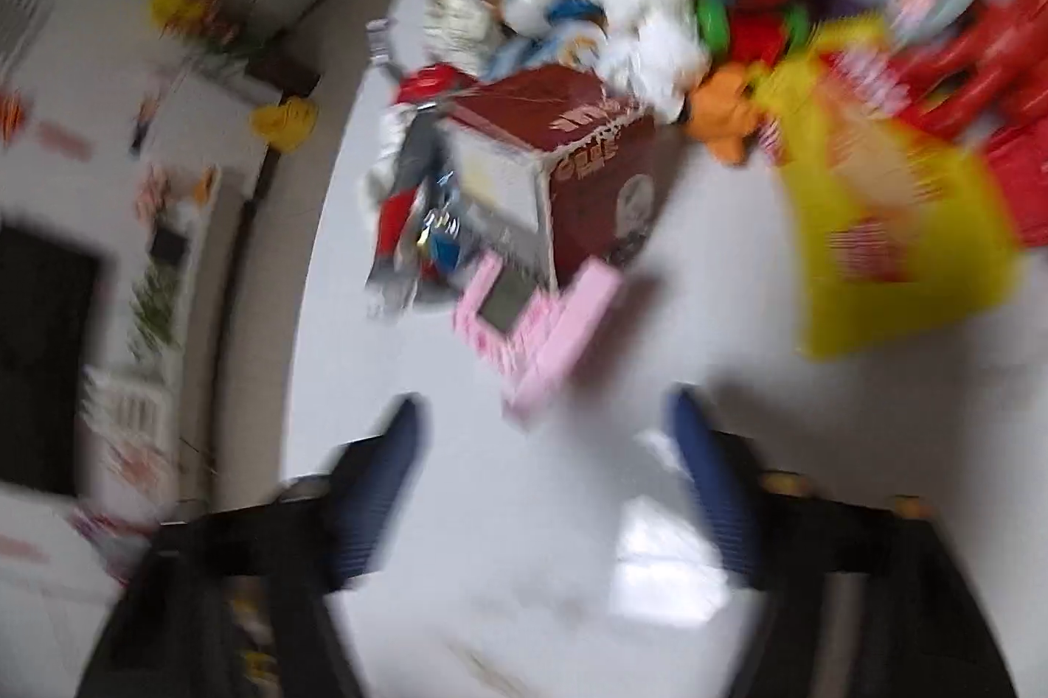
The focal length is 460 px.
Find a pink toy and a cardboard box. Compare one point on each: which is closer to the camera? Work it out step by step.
Pink toy: at (518, 332), depth ≈ 16.2 cm
Cardboard box: at (551, 158), depth ≈ 11.6 cm
Depths: 11.6 < 16.2
Answer: cardboard box
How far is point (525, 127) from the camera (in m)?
0.124
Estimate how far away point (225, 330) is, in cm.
200.9
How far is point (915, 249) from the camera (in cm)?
9.3
